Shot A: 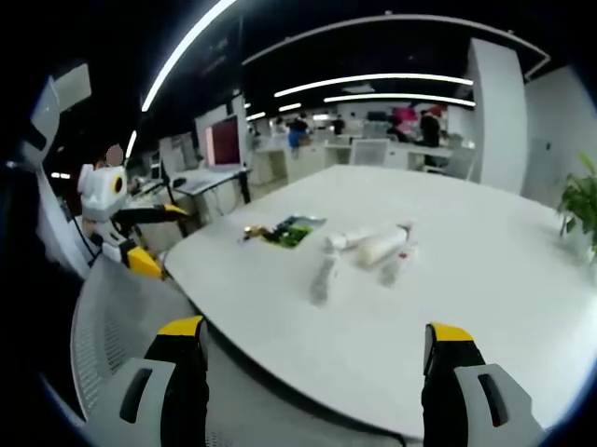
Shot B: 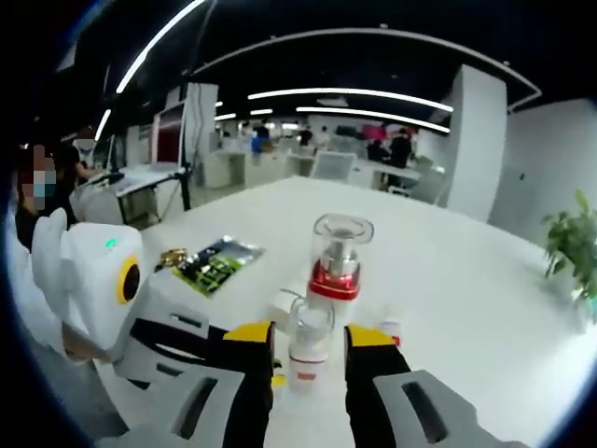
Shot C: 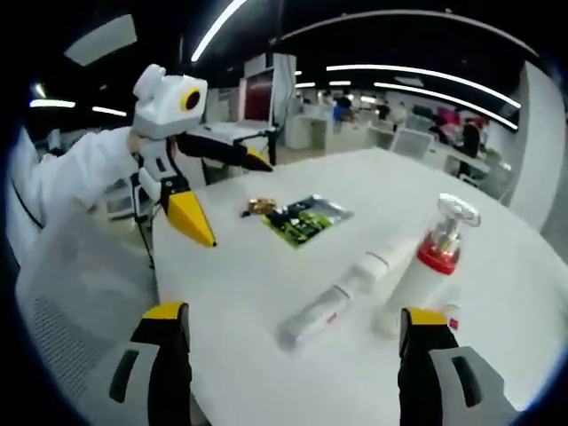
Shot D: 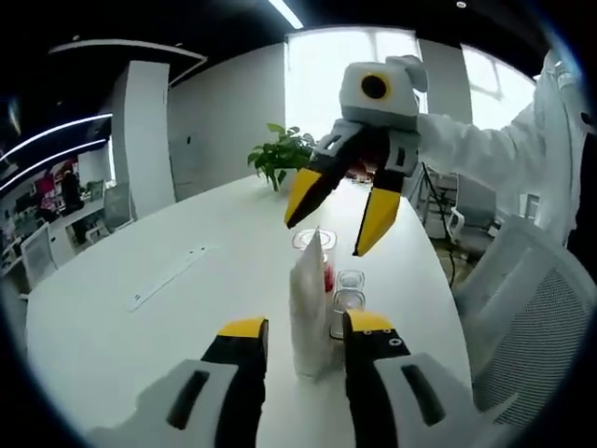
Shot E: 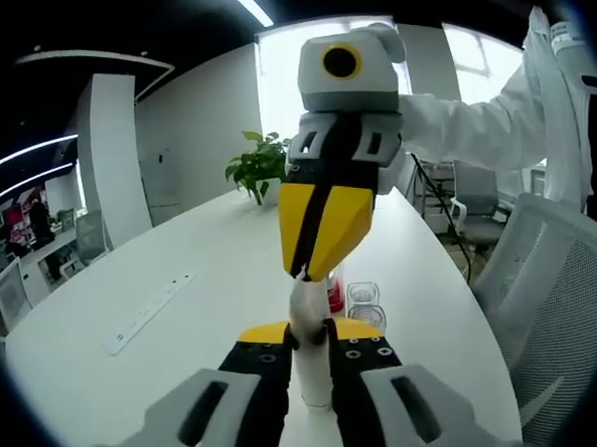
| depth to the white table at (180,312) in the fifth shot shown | 322 mm |
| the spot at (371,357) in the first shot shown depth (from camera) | 204 mm |
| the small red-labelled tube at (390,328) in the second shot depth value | 205 mm |
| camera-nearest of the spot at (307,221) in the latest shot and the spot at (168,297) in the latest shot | The spot at (307,221) in the latest shot |
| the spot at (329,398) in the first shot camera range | 162 mm |
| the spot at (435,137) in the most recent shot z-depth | 194 mm |
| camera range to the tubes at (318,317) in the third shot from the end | 178 mm |
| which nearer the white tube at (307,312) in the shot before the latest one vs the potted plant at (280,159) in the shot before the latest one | The white tube |
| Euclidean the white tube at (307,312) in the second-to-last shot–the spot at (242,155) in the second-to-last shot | 2724 mm |
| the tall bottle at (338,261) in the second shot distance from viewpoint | 129 mm |
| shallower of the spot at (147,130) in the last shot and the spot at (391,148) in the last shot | The spot at (391,148) in the last shot |
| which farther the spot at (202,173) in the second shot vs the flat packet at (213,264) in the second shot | The spot at (202,173) in the second shot |
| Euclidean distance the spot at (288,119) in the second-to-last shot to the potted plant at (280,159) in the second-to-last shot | 1705 mm |
